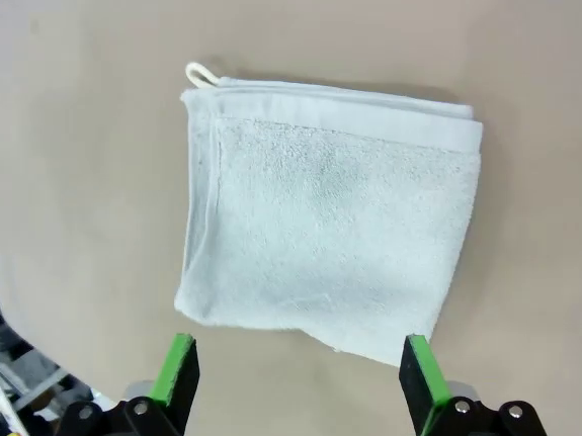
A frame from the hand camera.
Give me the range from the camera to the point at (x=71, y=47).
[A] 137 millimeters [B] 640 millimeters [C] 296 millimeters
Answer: [C]
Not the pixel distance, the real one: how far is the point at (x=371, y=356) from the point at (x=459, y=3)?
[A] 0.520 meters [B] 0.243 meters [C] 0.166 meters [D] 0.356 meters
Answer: [B]
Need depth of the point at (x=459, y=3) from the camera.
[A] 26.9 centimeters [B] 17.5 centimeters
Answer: [B]
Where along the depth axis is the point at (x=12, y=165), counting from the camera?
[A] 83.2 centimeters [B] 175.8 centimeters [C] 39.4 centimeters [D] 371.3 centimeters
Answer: [C]
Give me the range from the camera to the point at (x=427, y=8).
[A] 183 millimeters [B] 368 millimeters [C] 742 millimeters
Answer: [A]
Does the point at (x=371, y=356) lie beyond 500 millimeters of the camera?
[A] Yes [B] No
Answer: [B]
